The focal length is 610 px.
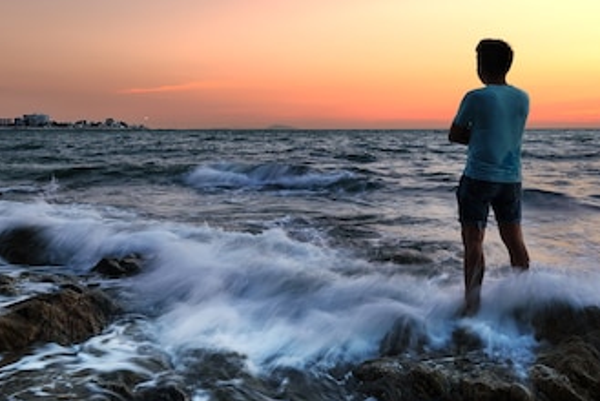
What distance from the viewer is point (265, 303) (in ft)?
18.6

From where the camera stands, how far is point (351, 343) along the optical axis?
15.6 ft

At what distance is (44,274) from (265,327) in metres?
3.06

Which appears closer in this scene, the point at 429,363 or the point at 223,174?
the point at 429,363

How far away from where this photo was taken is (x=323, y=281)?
237 inches

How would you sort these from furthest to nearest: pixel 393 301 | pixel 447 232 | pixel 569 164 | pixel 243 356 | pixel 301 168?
pixel 569 164
pixel 301 168
pixel 447 232
pixel 393 301
pixel 243 356

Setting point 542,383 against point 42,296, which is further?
point 42,296

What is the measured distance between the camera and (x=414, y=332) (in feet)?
15.8

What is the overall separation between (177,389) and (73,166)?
21714mm

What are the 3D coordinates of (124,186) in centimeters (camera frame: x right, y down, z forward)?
(-517, -39, 1762)

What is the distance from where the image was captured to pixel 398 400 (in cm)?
380

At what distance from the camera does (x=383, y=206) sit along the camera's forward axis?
13.2 m

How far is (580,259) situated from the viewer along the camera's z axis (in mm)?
7506

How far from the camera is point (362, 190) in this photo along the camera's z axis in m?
16.8

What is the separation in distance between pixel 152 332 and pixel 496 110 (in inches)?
131

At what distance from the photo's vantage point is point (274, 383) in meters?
4.04

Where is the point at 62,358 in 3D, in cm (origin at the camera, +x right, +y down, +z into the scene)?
(-168, 112, 413)

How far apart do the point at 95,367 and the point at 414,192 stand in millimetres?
12792

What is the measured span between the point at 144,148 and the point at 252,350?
38.5m

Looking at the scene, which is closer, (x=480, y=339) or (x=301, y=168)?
(x=480, y=339)

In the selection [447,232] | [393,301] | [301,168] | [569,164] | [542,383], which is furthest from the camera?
[569,164]

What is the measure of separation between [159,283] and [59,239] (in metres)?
2.57

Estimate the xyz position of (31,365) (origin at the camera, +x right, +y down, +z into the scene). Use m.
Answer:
(-1.82, 1.12, 3.96)
